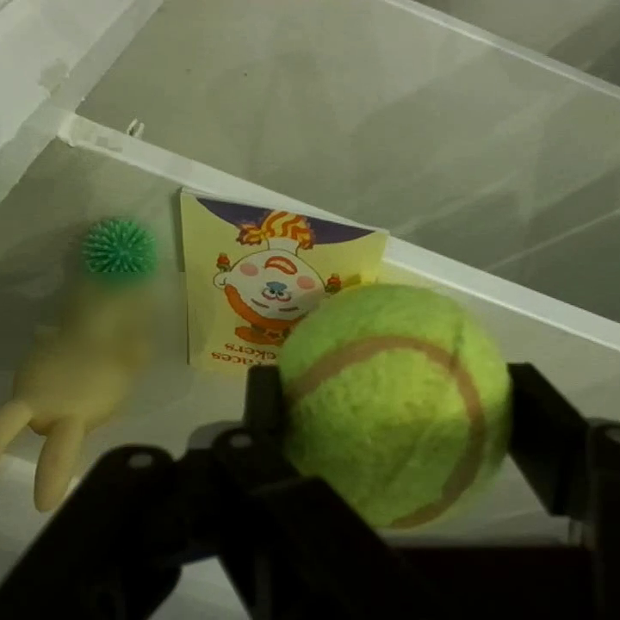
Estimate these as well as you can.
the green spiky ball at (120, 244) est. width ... 3.7 centimetres.
